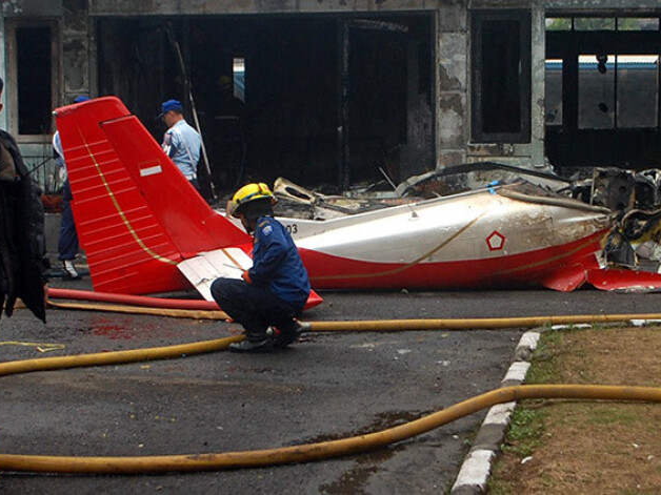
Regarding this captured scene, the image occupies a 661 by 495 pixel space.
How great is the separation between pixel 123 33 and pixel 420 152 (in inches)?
211

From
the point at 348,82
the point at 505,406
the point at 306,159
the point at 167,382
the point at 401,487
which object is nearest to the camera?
the point at 401,487

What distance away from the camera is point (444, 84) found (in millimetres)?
15672

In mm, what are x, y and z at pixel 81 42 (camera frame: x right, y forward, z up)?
(-3928, 15938, 3239)

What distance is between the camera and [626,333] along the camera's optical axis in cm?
744

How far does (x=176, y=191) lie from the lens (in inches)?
371

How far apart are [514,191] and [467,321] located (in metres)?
2.91

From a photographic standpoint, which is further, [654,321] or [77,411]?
[654,321]

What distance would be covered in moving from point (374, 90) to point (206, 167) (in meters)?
5.72

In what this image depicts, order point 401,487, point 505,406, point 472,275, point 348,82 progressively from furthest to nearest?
point 348,82 → point 472,275 → point 505,406 → point 401,487

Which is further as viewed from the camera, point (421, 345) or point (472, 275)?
point (472, 275)

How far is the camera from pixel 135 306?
9031mm

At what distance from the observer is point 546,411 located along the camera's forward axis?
206 inches

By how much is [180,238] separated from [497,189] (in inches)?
133

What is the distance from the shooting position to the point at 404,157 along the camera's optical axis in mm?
17760

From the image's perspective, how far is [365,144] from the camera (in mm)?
20466

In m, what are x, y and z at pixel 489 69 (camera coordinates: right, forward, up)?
(2.51, 15.86, 2.80)

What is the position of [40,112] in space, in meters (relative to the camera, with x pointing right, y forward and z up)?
(-4.67, 16.29, 2.17)

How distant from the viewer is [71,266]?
37.6ft

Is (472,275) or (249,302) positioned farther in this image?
(472,275)

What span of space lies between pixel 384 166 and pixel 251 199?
12.6 m

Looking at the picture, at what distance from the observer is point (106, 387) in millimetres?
6115

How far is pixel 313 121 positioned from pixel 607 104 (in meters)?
7.10
